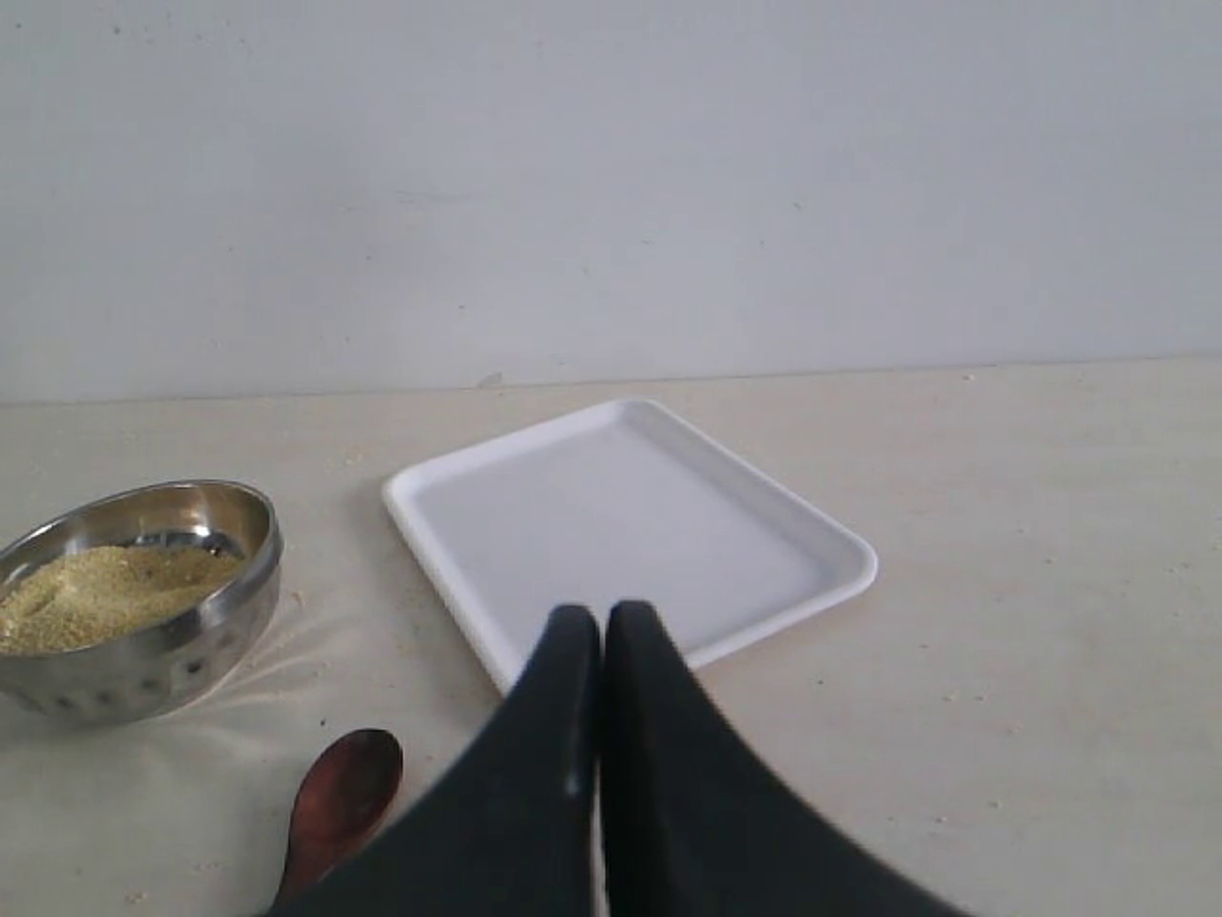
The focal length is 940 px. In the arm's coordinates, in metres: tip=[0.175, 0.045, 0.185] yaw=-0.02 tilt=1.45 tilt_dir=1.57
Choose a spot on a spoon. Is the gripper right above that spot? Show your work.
Spoon: at (346, 805)
Going straight down, the gripper lands: below the image
Error right in the image ≈ -0.128 m
Error up in the image ≈ 0.166 m
Image right, in the arm's axes = (cos(yaw), sin(yaw)) = (cos(-0.02), sin(-0.02)) = (1.000, -0.020)
Image up, in the arm's axes = (-sin(yaw), cos(yaw)) = (0.020, 1.000)
Move = error right × image right + error up × image up = -0.128 × (1.000, -0.020) + 0.166 × (0.020, 1.000) = (-0.125, 0.169) m
Goal = tip + move = (0.175, 0.045) + (-0.125, 0.169) = (0.050, 0.214) m
Length of the move = √((-0.125)² + 0.169²) = 0.210 m
Lined up (within 0.02 m)? 0.210 ≥ 0.02, so no
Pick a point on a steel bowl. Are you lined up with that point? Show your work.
Steel bowl: at (155, 660)
Going straight down, the gripper lands: below the image
Error right in the image ≈ -0.210 m
Error up in the image ≈ 0.215 m
Image right, in the arm's axes = (cos(yaw), sin(yaw)) = (cos(-0.02), sin(-0.02)) = (1.000, -0.020)
Image up, in the arm's axes = (-sin(yaw), cos(yaw)) = (0.020, 1.000)
Move = error right × image right + error up × image up = -0.210 × (1.000, -0.020) + 0.215 × (0.020, 1.000) = (-0.206, 0.219) m
Goal = tip + move = (0.175, 0.045) + (-0.206, 0.219) = (-0.031, 0.264) m
Length of the move = √((-0.206)² + 0.219²) = 0.301 m
Lined up (within 0.02 m)? 0.301 ≥ 0.02, so no
